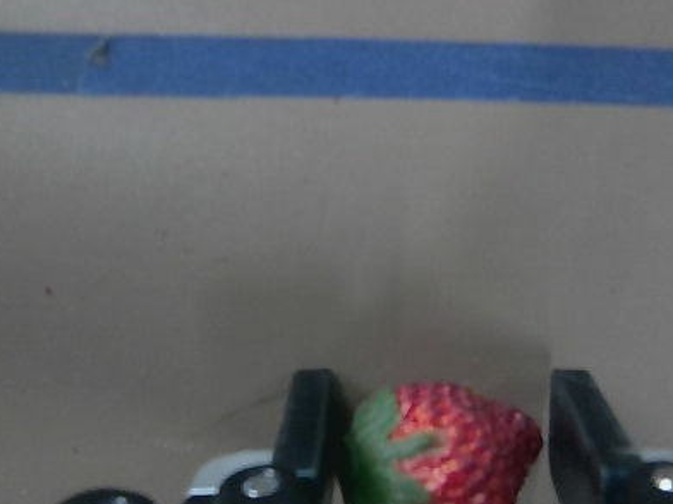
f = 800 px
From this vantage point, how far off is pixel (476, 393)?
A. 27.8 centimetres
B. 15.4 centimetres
B.
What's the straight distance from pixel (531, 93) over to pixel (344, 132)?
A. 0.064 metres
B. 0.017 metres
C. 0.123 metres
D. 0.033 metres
D.
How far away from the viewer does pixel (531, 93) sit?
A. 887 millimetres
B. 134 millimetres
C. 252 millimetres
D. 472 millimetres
B.
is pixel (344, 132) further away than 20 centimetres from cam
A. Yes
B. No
B.
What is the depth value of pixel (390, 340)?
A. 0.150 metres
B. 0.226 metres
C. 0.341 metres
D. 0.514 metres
A.
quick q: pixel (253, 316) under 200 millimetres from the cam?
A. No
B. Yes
B.
